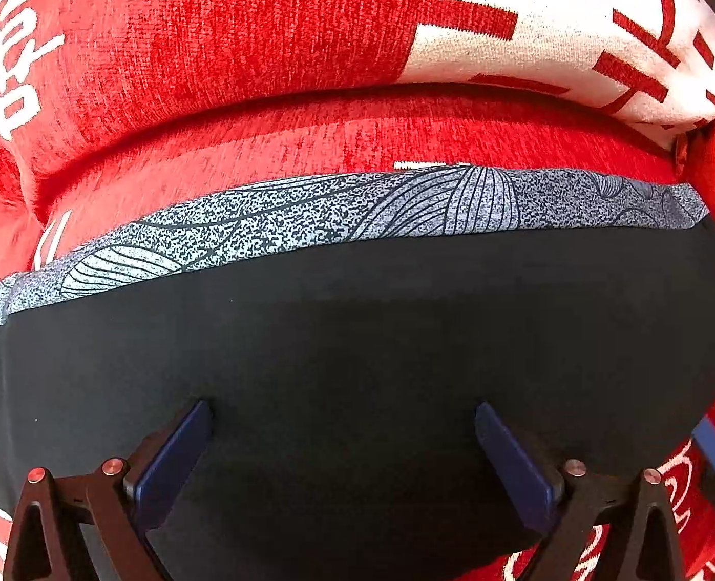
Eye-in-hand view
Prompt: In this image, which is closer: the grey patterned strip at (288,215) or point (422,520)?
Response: point (422,520)

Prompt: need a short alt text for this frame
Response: Two gripper fingers over black fabric with a patterned edge, lying on a red textile with white markings.

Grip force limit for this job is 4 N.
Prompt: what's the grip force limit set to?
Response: 4 N

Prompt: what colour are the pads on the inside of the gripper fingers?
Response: The finger pads are dark blue.

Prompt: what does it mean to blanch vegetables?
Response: Boil them briefly, then cool in ice water.

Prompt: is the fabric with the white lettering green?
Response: No, that fabric is red.

